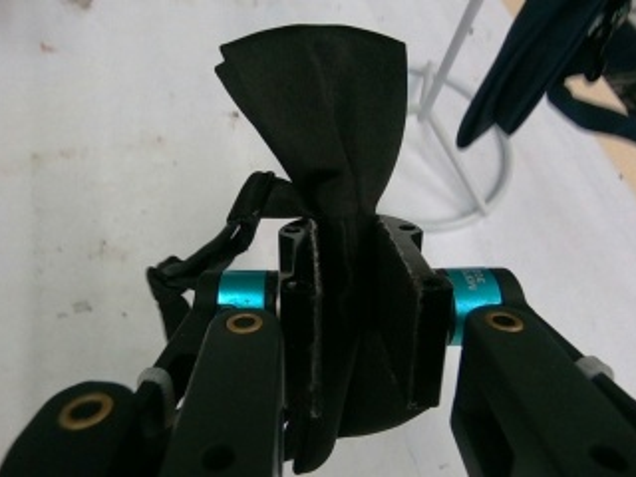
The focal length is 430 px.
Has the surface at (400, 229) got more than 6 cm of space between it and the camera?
Yes
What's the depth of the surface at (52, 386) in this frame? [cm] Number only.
19.0
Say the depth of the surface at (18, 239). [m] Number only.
0.218
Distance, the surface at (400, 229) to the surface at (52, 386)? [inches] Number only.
7.1
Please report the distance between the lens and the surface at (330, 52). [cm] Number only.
9.5
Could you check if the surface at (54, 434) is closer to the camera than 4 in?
Yes
